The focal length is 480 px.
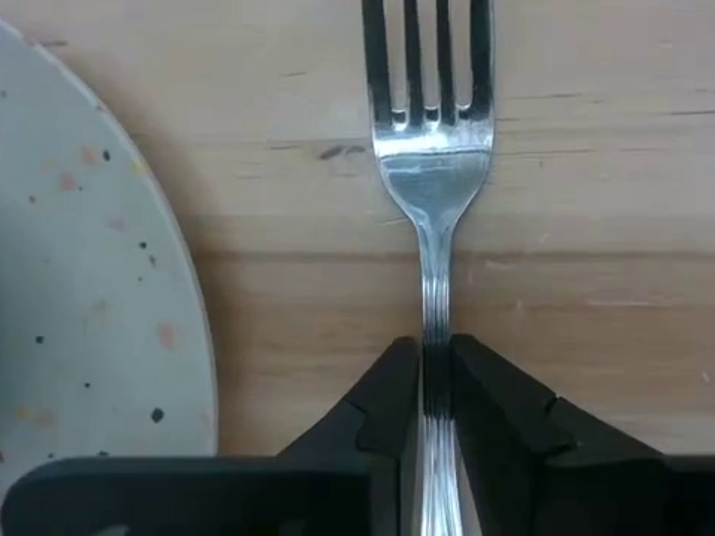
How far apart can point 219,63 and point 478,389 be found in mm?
92

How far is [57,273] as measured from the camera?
11.8 cm

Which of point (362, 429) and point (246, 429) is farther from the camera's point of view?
point (246, 429)

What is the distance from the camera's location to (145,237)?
108mm

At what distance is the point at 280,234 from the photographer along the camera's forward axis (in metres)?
0.112

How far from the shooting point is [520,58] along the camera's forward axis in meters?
0.101

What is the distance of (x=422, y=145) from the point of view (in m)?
0.098

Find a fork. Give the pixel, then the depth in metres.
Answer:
(426, 142), 0.098 metres

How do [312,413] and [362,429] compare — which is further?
[312,413]

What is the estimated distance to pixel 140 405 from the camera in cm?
11.0

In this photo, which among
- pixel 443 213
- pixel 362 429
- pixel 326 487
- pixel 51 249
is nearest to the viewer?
pixel 326 487

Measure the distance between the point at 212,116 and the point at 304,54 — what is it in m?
0.026

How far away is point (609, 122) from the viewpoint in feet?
0.325

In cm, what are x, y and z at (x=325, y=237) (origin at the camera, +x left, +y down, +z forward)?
(0.7, -0.7, 11.0)

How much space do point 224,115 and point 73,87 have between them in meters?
0.034

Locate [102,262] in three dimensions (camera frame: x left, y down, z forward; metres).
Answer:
(0.058, -0.001, 0.113)

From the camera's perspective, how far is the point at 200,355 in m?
0.105
